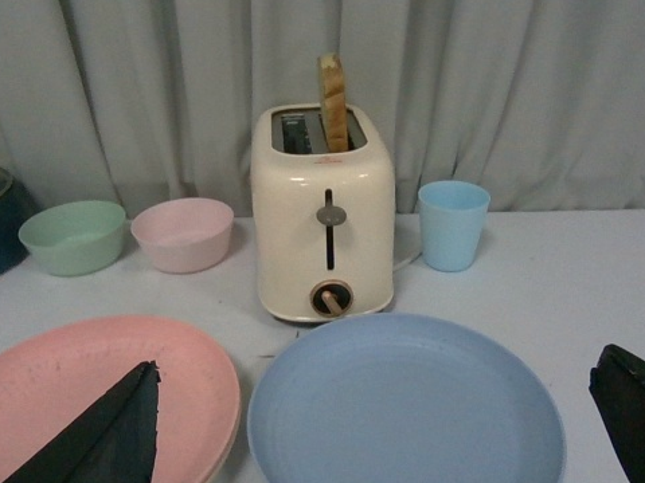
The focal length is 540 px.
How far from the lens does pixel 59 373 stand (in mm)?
448

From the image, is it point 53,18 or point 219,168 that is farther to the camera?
point 219,168

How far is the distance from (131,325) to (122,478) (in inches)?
16.68

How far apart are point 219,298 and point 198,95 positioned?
0.23 m

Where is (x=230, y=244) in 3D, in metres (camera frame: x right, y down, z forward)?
(-0.114, 0.004, 0.662)

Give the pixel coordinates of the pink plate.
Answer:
[57, 421]

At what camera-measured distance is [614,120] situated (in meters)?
0.64

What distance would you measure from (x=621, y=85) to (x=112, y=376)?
0.62 metres

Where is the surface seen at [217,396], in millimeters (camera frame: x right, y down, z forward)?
(-83, 122, 417)

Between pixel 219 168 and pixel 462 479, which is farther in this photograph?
pixel 219 168

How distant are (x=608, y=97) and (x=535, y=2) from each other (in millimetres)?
149

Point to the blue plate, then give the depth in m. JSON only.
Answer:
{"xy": [406, 430], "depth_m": 0.404}

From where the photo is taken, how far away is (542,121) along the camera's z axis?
24.84 inches

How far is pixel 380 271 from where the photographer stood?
506mm

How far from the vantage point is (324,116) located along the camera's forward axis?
19.85 inches

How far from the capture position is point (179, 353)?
0.46 m

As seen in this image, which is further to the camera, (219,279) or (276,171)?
(219,279)

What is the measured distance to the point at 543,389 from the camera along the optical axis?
0.41 metres

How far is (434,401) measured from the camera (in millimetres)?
427
